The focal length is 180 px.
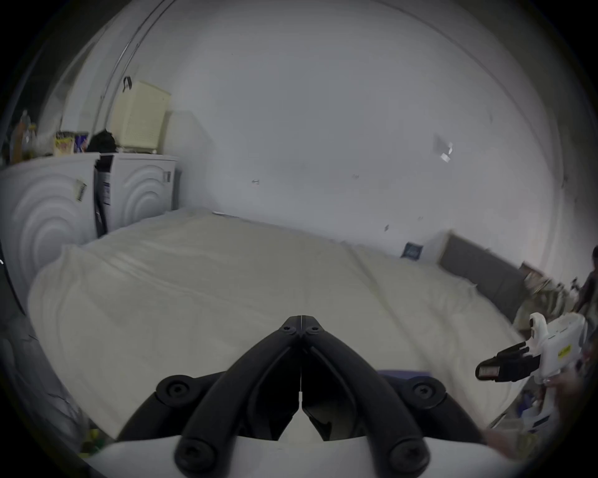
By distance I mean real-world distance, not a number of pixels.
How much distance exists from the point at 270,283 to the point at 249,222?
539 millimetres

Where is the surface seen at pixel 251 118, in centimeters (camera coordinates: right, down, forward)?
(-32.5, -82.7, 100.4)

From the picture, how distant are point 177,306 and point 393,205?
4.280 feet

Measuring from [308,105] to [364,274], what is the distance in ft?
3.551

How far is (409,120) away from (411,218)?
73.5 centimetres

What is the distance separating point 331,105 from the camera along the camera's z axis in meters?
0.939

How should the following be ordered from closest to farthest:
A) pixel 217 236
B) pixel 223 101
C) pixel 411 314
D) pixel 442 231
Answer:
pixel 411 314, pixel 217 236, pixel 223 101, pixel 442 231

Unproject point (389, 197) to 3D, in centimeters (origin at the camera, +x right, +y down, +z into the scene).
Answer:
(63.1, -29.7, 111.7)

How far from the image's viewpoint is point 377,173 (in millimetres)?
1070

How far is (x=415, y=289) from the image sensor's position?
1.818 feet

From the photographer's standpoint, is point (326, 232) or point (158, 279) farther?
point (326, 232)

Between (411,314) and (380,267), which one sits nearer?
(411,314)

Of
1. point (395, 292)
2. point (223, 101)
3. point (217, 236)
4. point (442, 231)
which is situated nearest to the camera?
point (395, 292)

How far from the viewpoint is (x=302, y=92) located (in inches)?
36.16

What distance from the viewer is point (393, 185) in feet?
3.561

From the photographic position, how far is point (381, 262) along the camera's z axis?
2.417 feet

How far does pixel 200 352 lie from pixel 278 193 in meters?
1.070

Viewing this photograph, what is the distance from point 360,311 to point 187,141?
154.8 centimetres

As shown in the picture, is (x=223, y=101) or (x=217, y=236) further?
(x=223, y=101)

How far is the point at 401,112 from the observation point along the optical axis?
0.896 m

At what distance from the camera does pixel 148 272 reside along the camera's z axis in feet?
1.198

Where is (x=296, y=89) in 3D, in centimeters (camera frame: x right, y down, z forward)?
(-2.1, -101.1, 91.2)

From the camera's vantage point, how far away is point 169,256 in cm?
45.6
